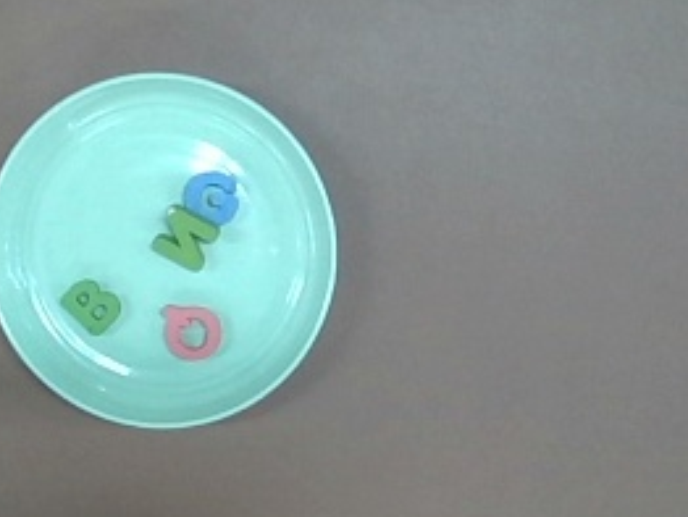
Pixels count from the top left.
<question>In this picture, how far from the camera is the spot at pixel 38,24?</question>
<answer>around 0.582 m</answer>
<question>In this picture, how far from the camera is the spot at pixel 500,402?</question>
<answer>around 0.614 m</answer>
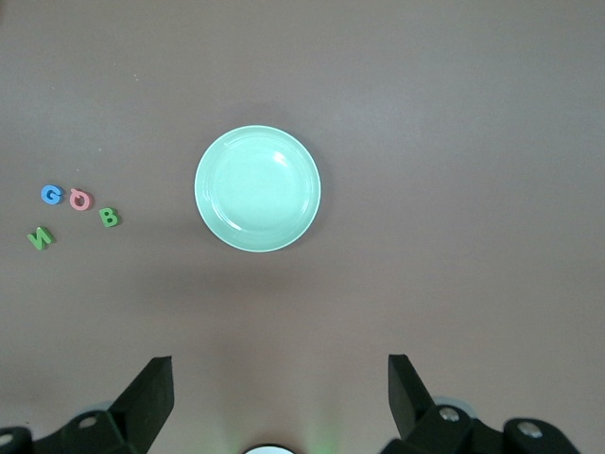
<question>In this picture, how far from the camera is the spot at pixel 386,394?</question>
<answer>around 0.659 m</answer>
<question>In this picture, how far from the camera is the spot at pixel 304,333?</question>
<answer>around 0.641 m</answer>
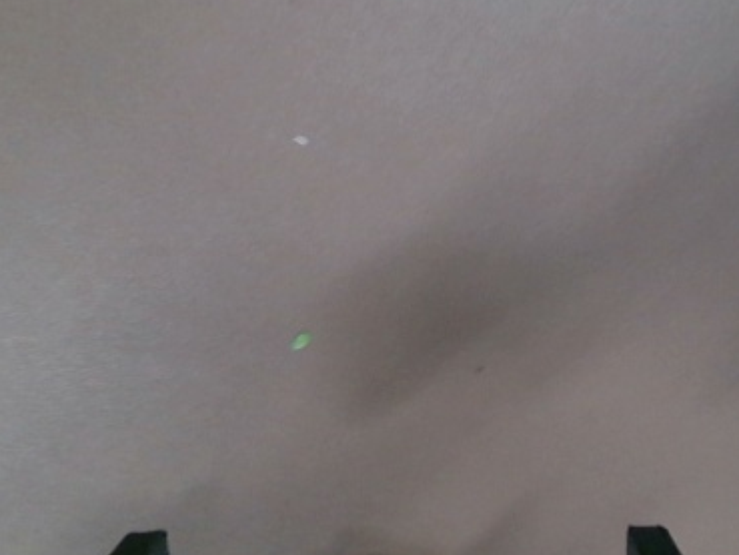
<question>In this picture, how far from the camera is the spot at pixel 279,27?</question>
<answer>around 0.197 m</answer>
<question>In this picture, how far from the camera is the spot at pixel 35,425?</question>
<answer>around 0.221 m</answer>
